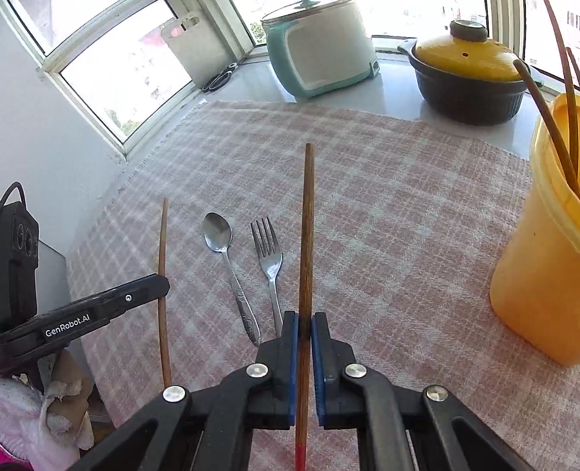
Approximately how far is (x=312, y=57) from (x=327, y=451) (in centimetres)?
46.2

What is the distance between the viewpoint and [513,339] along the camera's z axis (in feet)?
0.445

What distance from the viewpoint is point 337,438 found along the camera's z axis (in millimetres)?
152

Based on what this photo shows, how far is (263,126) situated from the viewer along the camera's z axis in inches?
15.51

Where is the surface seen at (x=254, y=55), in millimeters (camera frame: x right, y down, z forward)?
(-107, -526, 641)

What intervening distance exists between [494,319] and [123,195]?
63.1 centimetres

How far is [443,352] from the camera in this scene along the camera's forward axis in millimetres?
157

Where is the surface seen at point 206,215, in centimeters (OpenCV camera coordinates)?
(-10.8, -2.6, 33.2)

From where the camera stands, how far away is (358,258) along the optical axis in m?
0.224

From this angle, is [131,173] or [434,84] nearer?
[434,84]

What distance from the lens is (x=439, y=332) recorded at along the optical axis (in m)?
0.166

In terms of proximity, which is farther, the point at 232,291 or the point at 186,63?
the point at 186,63

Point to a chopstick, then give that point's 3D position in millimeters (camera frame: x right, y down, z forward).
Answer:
(306,230), at (9, -3, 139)

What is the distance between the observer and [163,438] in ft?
0.142

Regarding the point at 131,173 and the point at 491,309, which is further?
the point at 131,173

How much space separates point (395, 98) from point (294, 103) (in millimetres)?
164

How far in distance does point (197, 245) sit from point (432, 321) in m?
0.264

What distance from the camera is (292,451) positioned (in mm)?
155
